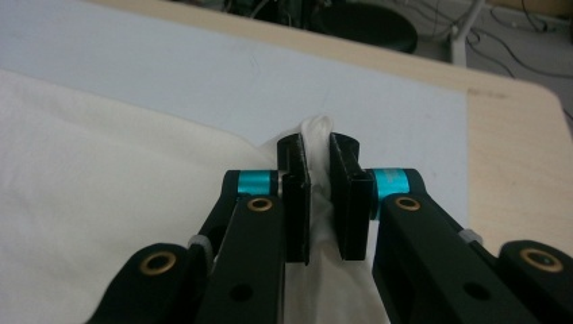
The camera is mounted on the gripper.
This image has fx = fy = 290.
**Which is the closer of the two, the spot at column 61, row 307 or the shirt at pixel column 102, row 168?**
the spot at column 61, row 307

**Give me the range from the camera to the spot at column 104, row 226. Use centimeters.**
roughly 18.1 centimeters

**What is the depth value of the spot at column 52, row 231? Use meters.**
roughly 0.179 meters

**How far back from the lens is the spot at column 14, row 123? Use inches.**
roughly 9.2 inches

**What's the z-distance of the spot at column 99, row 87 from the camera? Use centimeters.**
roughly 26.6 centimeters

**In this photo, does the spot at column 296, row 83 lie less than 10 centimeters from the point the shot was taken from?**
no

